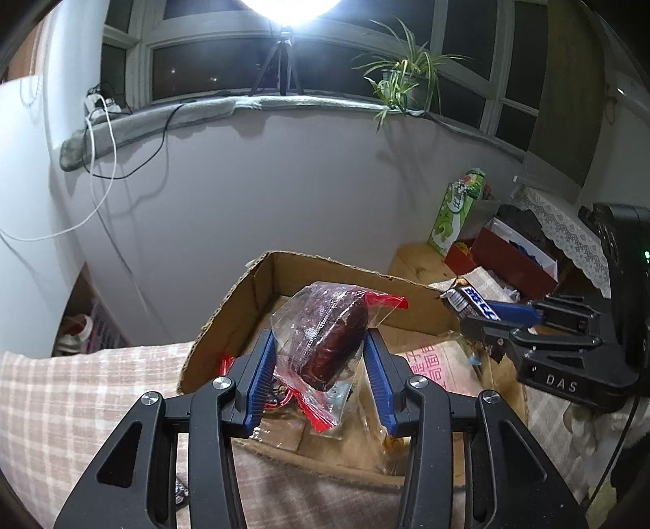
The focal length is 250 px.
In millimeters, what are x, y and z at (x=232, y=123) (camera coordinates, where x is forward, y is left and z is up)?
(417, 176, 295)

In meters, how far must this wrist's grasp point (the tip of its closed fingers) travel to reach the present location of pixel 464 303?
0.12

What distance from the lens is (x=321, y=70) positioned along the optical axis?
961 millimetres

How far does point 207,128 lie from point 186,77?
0.83 metres

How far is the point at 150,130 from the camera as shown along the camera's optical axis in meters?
0.35

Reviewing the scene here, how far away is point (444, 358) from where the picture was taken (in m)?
0.19

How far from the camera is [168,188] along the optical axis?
449 millimetres

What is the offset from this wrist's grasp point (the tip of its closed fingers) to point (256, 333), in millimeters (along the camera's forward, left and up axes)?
(104, 62, -27)

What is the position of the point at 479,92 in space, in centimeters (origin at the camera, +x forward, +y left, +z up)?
(119.5, -115.6, 129.4)

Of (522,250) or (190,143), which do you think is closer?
(190,143)

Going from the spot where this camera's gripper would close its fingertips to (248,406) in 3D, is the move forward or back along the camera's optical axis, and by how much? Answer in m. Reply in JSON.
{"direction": "back", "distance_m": 0.061}

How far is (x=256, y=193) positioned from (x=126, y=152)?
1.049 ft

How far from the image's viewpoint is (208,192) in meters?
0.49

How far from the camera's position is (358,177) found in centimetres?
59.8

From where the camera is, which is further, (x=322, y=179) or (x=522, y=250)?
(x=522, y=250)

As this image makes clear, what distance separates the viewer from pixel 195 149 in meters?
0.42

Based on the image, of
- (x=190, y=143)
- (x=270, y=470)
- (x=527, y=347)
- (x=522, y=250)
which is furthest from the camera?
(x=522, y=250)

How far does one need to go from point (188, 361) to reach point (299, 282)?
14.1 cm

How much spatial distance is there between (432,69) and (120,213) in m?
0.82

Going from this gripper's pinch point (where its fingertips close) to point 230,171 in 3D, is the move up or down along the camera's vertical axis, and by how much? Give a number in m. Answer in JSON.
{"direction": "up", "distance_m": 0.247}

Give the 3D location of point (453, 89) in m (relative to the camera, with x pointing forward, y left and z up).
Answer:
(1.173, -0.892, 1.219)

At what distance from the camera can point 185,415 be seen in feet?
0.20

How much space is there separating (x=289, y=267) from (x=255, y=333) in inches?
2.92

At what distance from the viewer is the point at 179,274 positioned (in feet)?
1.95

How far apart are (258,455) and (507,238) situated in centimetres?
89.4

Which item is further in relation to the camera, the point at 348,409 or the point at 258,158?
the point at 258,158

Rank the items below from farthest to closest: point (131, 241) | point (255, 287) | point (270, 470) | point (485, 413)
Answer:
point (131, 241)
point (255, 287)
point (270, 470)
point (485, 413)
